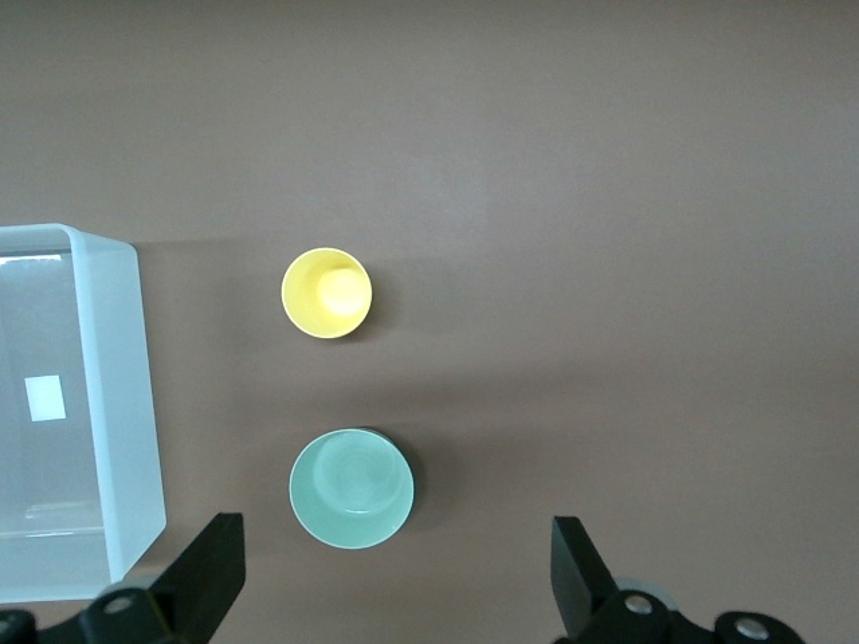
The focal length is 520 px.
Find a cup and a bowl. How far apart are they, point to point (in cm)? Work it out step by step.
Cup: pixel (326, 293), depth ≈ 52.2 cm
Bowl: pixel (353, 490), depth ≈ 54.4 cm
Difference in the image plane ≈ 20.6 cm
Depth difference = 54.4 - 52.2 = 2.2 cm
Distance = √(difference in the image plane² + depth difference²) = √(20.6² + 2.2²) = 20.7 cm
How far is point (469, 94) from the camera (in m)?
0.50
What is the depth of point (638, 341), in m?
0.52
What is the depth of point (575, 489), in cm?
54.0
